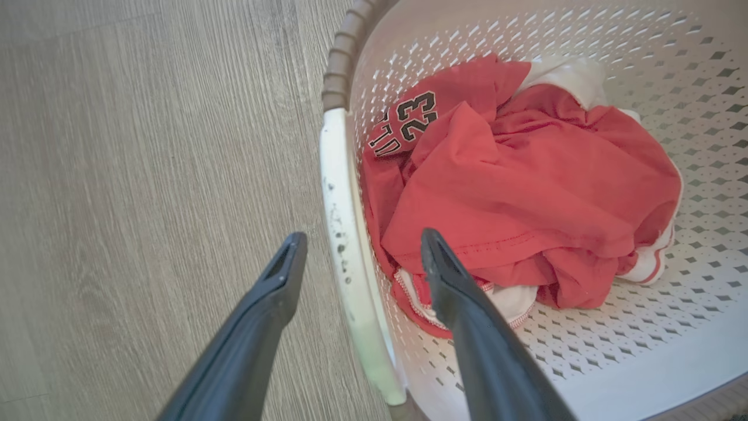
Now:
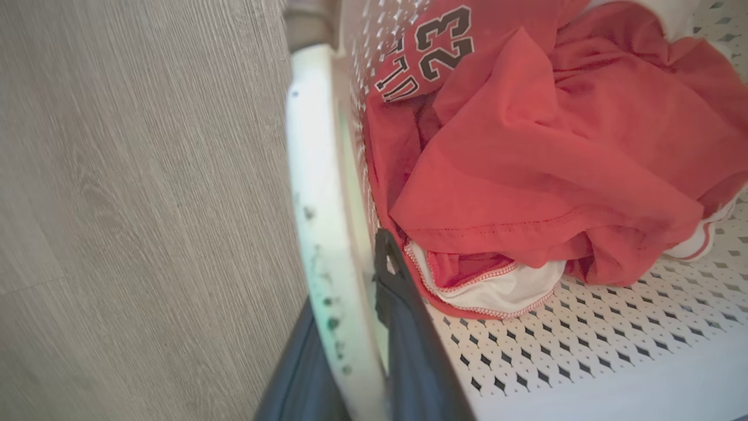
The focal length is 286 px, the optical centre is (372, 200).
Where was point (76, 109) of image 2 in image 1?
[86, 199]
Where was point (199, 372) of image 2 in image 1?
out of view
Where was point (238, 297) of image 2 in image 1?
out of view
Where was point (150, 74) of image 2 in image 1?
[175, 163]
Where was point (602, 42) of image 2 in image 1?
moved
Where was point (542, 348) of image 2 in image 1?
out of view
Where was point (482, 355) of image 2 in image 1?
out of view
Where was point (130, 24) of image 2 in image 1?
[160, 108]
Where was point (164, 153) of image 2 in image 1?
[180, 254]
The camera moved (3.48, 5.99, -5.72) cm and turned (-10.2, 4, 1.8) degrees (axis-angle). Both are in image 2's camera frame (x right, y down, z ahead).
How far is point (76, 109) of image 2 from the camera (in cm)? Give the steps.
Match in image 1: (86, 199)
Lens distortion: too large to triangulate
Depth: about 27.8 cm
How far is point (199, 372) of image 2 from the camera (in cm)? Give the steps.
Match in image 1: out of view, so can't triangulate
Depth: about 35.4 cm
